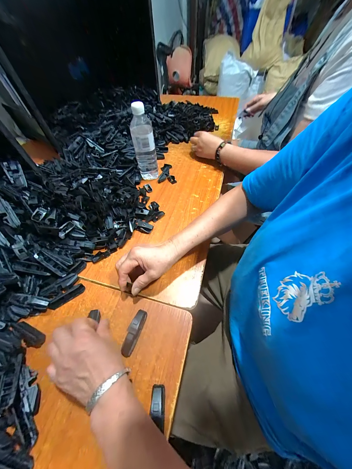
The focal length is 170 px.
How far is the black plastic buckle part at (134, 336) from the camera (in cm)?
31.3
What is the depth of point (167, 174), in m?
0.58
